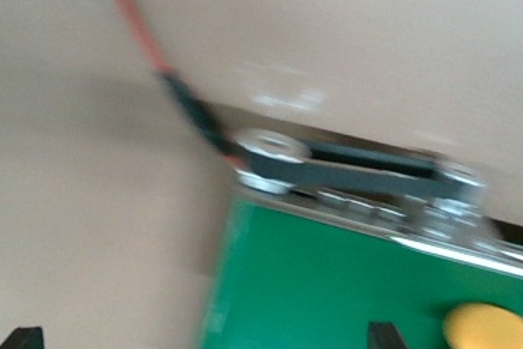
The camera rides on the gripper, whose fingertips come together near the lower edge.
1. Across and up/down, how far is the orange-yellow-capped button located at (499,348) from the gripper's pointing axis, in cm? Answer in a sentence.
Go 13.2 centimetres to the right and 4.9 centimetres down.
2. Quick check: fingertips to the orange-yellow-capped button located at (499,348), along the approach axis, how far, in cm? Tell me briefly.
Around 8.8 centimetres to go.
